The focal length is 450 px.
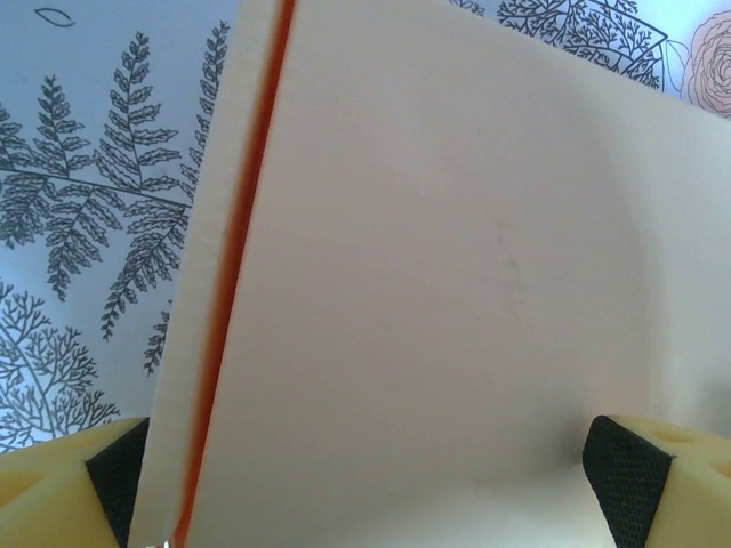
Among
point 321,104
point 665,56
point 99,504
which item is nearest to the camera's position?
point 99,504

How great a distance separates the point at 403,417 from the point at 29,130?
0.343 feet

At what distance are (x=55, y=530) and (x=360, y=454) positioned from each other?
0.059 meters

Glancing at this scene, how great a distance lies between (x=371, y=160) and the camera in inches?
4.19

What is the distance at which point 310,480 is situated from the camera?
10.0 cm

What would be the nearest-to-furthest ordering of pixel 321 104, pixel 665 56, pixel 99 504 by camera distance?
1. pixel 99 504
2. pixel 321 104
3. pixel 665 56

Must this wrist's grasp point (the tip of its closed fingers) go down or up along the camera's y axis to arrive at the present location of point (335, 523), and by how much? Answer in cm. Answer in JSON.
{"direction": "down", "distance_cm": 2.3}

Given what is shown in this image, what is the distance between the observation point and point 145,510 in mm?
78

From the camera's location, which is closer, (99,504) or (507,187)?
(99,504)

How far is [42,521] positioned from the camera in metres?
0.060

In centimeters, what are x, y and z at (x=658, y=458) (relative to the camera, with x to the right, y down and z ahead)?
(4.7, 3.0, 7.1)

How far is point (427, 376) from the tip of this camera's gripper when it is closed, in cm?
2.0

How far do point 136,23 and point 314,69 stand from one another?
0.040m

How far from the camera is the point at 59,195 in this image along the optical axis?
0.098 meters

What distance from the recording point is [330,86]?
10.3 cm

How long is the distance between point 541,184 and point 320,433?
0.275 ft

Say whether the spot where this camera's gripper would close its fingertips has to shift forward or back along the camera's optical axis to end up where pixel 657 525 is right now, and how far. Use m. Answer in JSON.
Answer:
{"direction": "back", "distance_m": 0.021}

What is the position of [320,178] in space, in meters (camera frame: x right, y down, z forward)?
(-0.011, -0.022, 0.103)

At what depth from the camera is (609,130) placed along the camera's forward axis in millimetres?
123

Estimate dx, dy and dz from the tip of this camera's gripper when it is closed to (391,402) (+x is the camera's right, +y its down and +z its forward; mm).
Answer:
(3, -4, 11)

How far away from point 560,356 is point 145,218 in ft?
0.355

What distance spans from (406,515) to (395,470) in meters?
0.012

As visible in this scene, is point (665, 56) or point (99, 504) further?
point (665, 56)

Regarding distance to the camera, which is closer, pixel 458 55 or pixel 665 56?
pixel 458 55

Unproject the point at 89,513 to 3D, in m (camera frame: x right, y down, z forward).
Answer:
(-0.044, 0.038, 0.069)

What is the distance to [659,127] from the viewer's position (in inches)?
5.06

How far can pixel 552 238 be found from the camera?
0.116m
